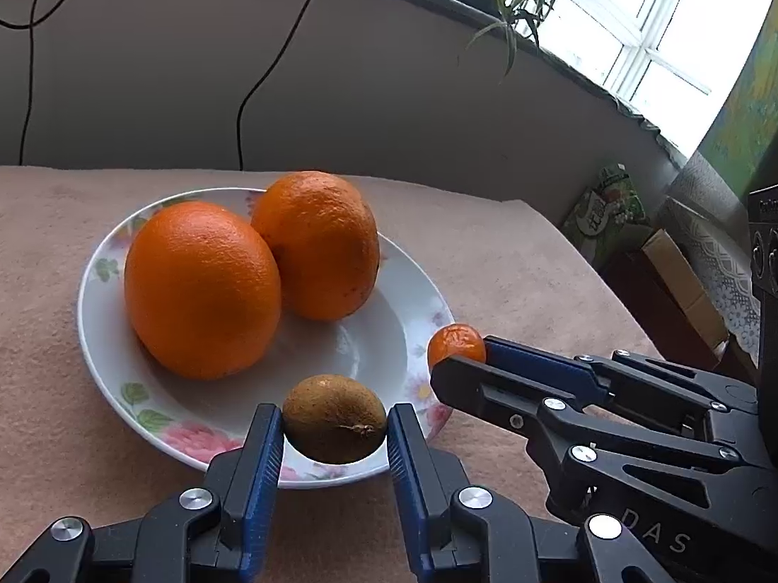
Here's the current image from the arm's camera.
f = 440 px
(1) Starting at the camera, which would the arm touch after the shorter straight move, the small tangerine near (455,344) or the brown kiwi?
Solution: The brown kiwi
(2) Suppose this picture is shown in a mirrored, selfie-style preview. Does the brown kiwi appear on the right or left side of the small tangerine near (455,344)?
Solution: Right
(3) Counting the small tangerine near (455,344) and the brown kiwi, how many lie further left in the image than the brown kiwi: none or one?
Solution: None
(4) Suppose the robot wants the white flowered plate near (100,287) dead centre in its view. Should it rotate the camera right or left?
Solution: Left
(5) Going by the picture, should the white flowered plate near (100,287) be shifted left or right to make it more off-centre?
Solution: Left
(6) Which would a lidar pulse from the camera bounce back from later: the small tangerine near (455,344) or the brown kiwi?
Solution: The small tangerine
